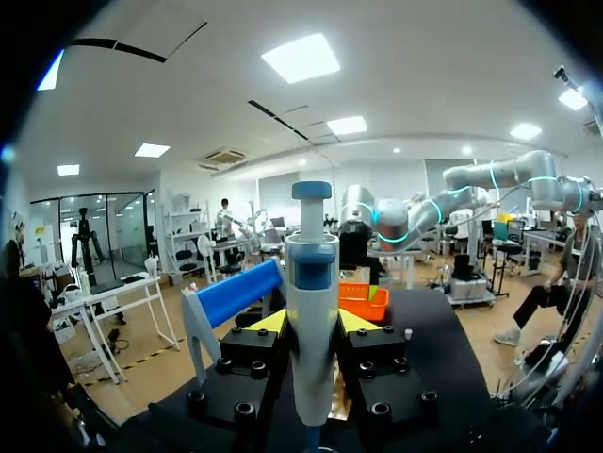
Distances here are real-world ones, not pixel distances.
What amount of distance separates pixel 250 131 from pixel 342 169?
3192mm

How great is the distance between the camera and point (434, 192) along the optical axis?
457.9cm

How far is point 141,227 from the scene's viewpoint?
4.117m

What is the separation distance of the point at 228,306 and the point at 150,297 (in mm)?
1555

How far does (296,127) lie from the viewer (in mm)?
3021

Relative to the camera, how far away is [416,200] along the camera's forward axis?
2548mm

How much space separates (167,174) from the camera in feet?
12.323

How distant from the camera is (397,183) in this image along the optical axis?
194.93 inches

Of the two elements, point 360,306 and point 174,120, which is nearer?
point 360,306

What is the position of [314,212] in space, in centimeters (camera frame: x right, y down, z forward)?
(0.1, -1.0, 9.0)

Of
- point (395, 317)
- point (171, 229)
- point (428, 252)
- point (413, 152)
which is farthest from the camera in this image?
point (428, 252)

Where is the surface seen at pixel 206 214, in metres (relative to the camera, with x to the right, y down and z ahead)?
(-2.680, -0.551, 4.637)

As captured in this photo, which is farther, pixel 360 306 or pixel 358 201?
pixel 360 306

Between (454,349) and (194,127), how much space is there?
3.466 m

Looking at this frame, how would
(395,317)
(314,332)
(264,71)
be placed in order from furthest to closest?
(264,71), (395,317), (314,332)

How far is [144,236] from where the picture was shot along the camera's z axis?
13.770 feet

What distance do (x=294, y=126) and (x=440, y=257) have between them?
4.164m

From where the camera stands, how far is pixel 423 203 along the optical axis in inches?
25.23

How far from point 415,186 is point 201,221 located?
18.979 ft

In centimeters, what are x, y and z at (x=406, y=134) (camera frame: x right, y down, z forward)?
(188.1, -200.4, 326.0)

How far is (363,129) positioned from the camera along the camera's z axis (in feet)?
10.201

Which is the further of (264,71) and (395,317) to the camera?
(264,71)

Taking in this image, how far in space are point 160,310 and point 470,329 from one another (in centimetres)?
386.9
